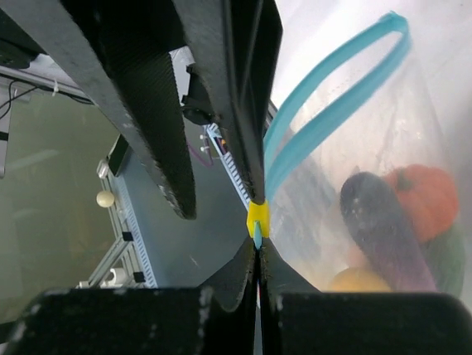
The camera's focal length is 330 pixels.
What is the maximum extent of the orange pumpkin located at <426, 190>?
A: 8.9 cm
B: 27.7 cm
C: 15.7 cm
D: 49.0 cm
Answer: A
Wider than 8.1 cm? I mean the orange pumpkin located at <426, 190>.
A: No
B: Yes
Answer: A
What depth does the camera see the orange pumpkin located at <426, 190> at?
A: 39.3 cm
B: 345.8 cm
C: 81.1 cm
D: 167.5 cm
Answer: A
